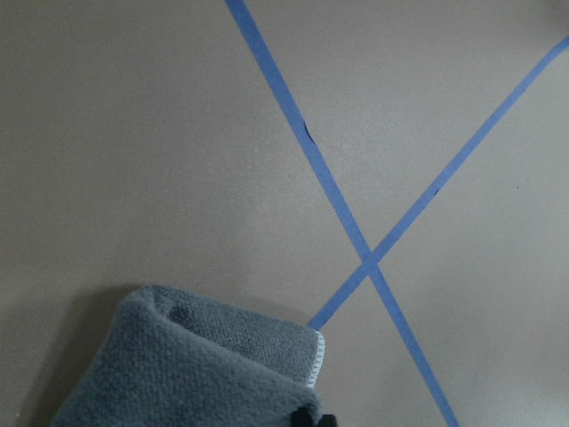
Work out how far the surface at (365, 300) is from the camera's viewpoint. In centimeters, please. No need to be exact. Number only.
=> 27
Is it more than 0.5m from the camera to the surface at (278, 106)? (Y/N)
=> N
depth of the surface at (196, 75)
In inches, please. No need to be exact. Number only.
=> 8
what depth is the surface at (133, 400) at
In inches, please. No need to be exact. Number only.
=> 6
